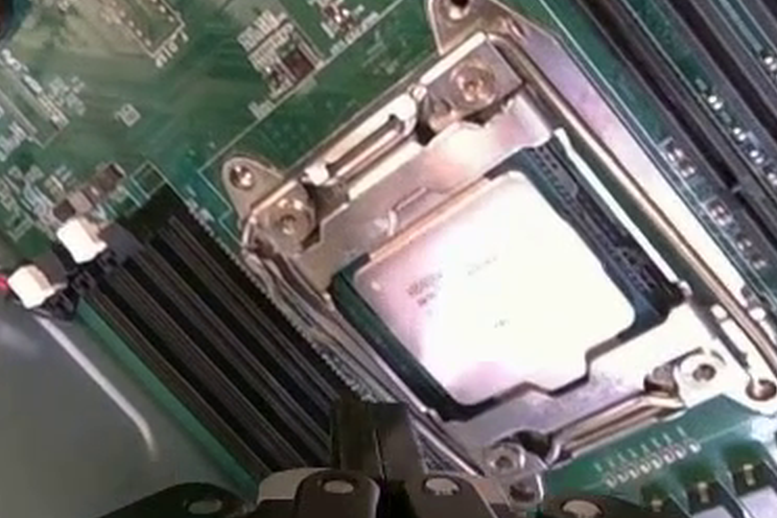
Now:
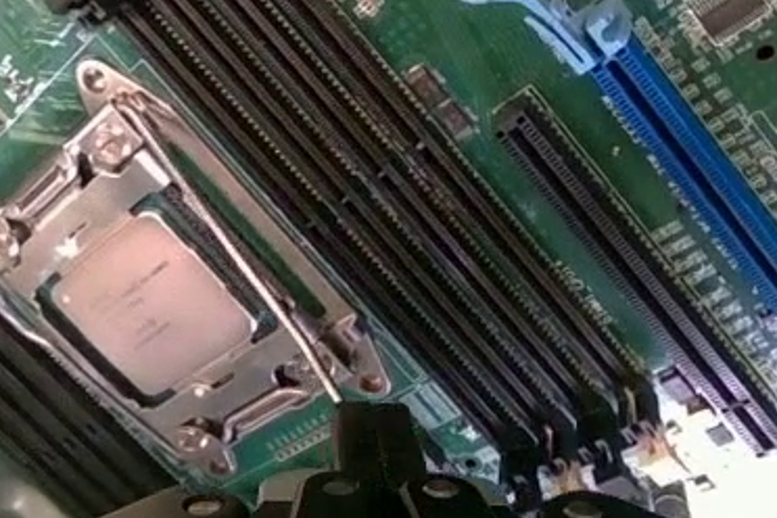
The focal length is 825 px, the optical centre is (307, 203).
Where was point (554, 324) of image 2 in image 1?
out of view
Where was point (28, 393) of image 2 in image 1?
[289, 402]
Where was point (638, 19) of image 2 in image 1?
out of view
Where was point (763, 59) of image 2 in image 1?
out of view
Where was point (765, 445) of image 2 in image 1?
out of view
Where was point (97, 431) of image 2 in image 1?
hidden
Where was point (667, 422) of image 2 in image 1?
out of view
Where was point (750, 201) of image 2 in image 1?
out of view
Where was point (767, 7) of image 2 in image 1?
out of view
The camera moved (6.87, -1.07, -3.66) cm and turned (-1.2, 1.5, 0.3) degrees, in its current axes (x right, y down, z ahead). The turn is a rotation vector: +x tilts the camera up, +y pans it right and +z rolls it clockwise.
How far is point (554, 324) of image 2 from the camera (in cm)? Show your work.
Match in image 1: out of view, so can't triangulate
Depth by eye ≈ 17.5 cm
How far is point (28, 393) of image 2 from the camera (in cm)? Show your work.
Match in image 1: (289, 402)
Lens distortion: small
Corrected for the turn = (289, 402) rotated by (1.2, -1.5, -0.3) degrees = (269, 384)
Shift in x = 269 - 28 = 241 px
Pixels from centre = 269 - 307 = -38 px
Depth = (focal length × move right - pixels from centre × move ahead) / shift = (825 × 6.87 - (-38) × (-3.66)) / 241 = (5667.75 - 139.08) / 241 = 5528.67 / 241 = 22.9 cm
